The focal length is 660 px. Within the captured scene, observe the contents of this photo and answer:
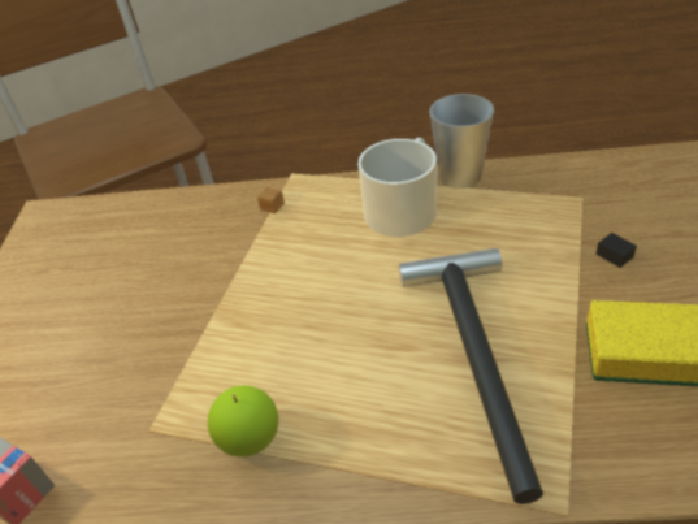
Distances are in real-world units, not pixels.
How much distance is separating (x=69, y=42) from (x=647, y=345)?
1717 mm

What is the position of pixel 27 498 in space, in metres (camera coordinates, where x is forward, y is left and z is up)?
(0.568, 0.280, -0.206)

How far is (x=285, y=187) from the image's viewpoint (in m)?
0.891

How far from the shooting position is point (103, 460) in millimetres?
607

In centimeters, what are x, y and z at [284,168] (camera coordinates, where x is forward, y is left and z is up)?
(241.8, 23.8, 34.2)

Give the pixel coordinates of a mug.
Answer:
(399, 199)

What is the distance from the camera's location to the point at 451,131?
2.575 ft

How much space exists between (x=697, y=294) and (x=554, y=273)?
143mm

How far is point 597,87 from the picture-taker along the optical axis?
2.606 m

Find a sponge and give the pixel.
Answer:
(657,343)

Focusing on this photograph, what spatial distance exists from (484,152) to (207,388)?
1.440 feet

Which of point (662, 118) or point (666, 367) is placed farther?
point (662, 118)

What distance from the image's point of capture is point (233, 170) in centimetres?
244.0

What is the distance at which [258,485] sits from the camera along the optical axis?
0.573 meters

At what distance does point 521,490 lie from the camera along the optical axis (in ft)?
1.703

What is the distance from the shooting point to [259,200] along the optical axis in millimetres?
847

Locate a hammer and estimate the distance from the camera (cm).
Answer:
(481, 359), 61.6 cm

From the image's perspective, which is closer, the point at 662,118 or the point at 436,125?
the point at 436,125

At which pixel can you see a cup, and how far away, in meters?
(460,142), 0.793 meters

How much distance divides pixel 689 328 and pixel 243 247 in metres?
0.495
